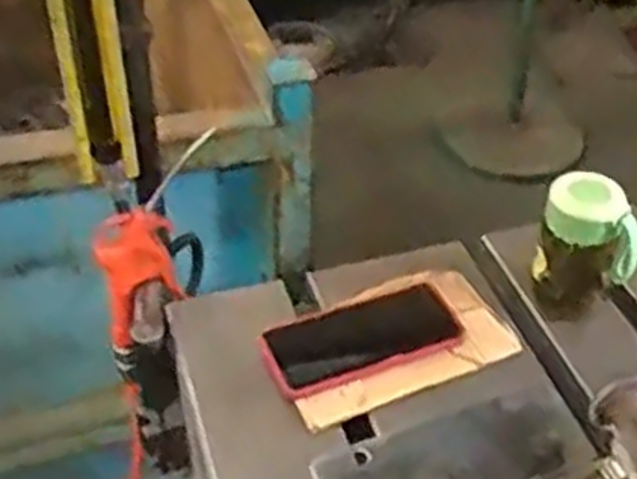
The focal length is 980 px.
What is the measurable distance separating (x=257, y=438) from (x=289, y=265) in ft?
1.364

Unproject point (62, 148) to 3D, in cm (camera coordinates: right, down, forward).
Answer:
(-25.7, -9.4, 102.2)

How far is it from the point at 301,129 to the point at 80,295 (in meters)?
0.345

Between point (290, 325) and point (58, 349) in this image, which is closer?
point (290, 325)

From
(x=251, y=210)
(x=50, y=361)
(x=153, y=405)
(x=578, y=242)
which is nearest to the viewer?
(x=578, y=242)

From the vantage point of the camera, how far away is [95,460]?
1404mm

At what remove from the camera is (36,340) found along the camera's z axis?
1268mm

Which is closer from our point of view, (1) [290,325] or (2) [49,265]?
(1) [290,325]

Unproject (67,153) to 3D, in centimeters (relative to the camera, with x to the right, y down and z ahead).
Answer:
(-25.4, -9.0, 102.9)

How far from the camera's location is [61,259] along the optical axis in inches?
46.61

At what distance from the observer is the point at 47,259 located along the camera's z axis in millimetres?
1179

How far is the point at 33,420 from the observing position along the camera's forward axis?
1.325m

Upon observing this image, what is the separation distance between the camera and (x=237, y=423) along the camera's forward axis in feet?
2.818

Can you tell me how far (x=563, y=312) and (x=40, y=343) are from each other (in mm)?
690

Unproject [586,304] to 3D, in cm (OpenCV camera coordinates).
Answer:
(24.3, 5.9, 87.1)

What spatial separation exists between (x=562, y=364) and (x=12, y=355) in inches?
27.89

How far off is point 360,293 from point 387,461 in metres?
0.309

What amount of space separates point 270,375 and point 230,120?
371mm

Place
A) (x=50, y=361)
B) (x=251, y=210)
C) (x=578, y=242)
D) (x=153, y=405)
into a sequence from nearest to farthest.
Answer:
(x=578, y=242) < (x=153, y=405) < (x=251, y=210) < (x=50, y=361)

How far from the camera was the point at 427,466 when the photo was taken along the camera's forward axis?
60.7 centimetres

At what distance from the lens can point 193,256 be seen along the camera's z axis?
111.3 cm

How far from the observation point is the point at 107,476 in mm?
1430

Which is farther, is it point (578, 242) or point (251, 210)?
point (251, 210)
